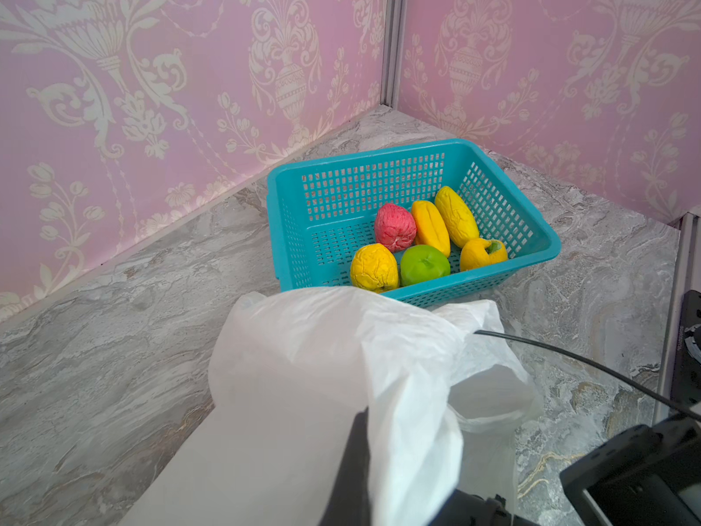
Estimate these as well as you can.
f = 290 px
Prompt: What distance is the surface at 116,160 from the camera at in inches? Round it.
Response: 18 inches

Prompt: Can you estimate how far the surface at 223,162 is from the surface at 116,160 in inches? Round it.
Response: 6 inches

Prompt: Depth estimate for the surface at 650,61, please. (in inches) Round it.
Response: 18 inches

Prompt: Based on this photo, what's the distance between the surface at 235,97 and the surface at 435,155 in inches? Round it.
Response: 14 inches

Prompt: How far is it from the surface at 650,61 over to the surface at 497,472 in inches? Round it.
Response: 26 inches

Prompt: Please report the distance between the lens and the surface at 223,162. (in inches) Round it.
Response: 23 inches

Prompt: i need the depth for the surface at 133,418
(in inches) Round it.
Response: 14 inches

